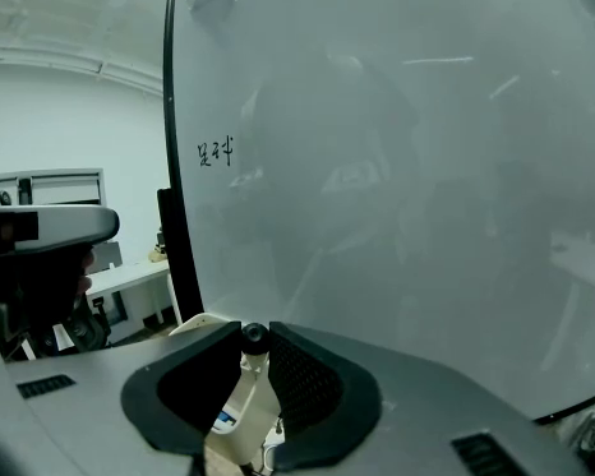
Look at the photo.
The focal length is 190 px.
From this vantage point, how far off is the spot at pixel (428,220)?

Looks like 13.0 cm.

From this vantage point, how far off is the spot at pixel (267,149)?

Looks like 15.5 cm.

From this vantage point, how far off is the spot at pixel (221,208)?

Looks like 18.2 cm.

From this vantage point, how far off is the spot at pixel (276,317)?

Looks like 18.8 cm.

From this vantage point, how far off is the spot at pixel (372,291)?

Looks like 15.3 cm.

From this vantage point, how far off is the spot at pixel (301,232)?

Looks like 16.1 cm.

